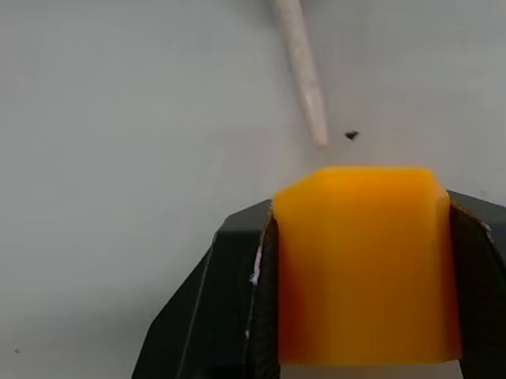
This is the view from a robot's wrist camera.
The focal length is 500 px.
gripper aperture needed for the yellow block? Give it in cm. 2.8
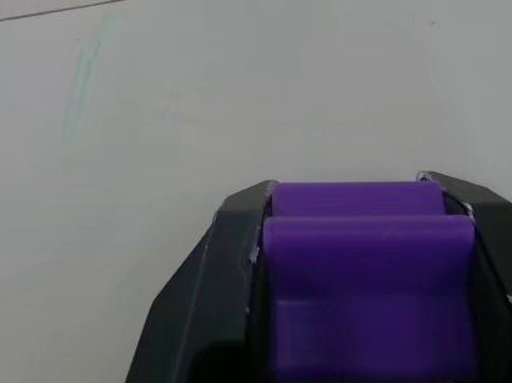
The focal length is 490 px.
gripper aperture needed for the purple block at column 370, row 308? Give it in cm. 2.8
